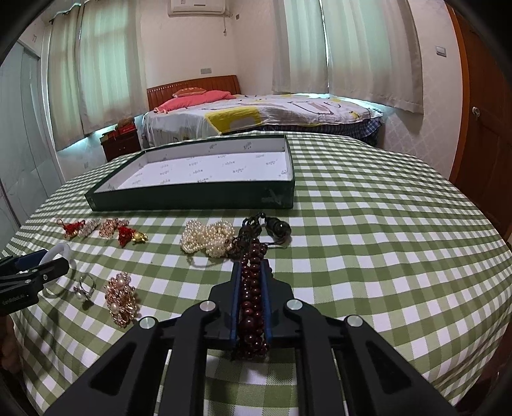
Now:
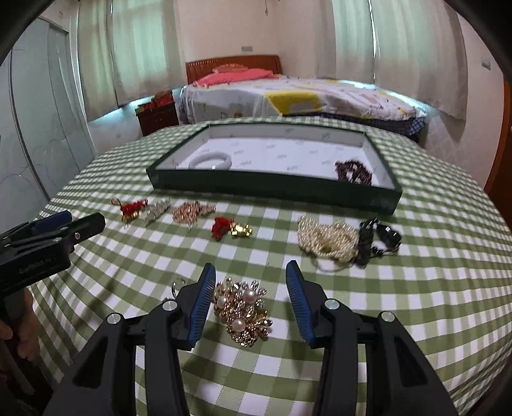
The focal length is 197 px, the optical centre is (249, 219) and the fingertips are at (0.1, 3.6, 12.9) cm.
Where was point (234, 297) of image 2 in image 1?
[113, 285]
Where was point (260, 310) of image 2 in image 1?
[130, 297]
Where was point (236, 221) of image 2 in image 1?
[139, 231]
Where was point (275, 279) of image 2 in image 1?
[153, 275]
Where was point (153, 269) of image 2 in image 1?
[77, 272]
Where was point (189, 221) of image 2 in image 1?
[108, 234]
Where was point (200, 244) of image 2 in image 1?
[109, 251]
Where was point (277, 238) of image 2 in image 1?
[165, 241]
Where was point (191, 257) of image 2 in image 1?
[102, 261]
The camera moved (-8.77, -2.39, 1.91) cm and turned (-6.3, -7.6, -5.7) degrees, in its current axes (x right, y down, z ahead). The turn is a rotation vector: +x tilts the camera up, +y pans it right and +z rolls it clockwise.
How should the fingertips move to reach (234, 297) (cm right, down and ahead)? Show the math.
Match in image 1: (113, 285)
Lens distortion: too large to triangulate
Depth ~ 12.6 cm
Right of the camera ~ -1.0 cm
Down from the camera ~ 5.2 cm
Offset = (right, down, depth) - fingertips = (-1.0, 5.2, 12.6) - (0.1, 3.6, 12.9) = (-1.1, 1.6, -0.3) cm
Between the fingers? maybe
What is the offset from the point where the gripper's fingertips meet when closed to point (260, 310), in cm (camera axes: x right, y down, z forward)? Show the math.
Match in image 1: (130, 297)
Lens distortion: too large to triangulate
Depth ~ 12.3 cm
Right of the camera ~ 0.8 cm
Down from the camera ~ 6.2 cm
Offset = (right, down, depth) - fingertips = (0.8, 6.2, 12.3) - (0.1, 3.6, 12.9) = (0.7, 2.6, -0.6) cm
Between the fingers? no
